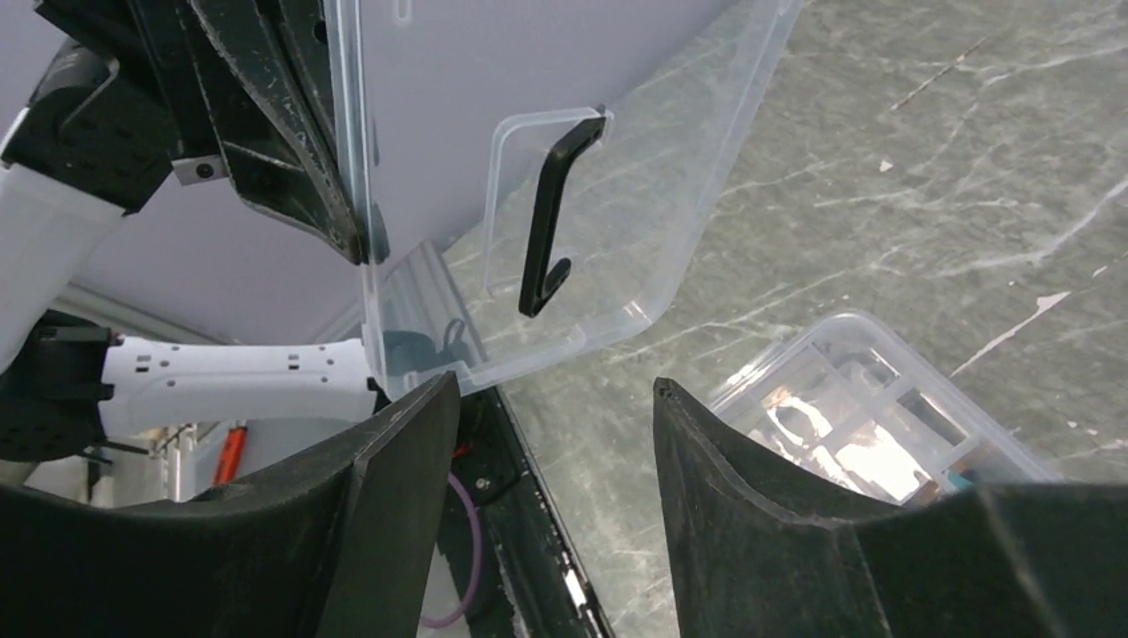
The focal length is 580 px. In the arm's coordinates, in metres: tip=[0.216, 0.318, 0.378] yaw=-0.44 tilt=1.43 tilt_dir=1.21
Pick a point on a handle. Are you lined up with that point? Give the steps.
Handle: at (548, 213)
Going straight down, the gripper lands at: (815, 565)
Gap right in the picture ≈ -0.008 m
Gap up in the picture ≈ 0.068 m
Picture right, in the arm's axes = (cos(yaw), sin(yaw)) = (cos(-0.44), sin(-0.44)) = (0.905, -0.426)
Picture up, in the arm's axes = (-sin(yaw), cos(yaw)) = (0.426, 0.905)
Move = gap right × picture right + gap up × picture up = -0.008 × (0.905, -0.426) + 0.068 × (0.426, 0.905) = (0.022, 0.065) m
Target = tip + move = (0.216, 0.318) + (0.022, 0.065) = (0.238, 0.383) m
Length of the move = √(0.022² + 0.065²) = 0.069 m
Lined up (within 0.02 m)? 0.069 ≥ 0.02, so no
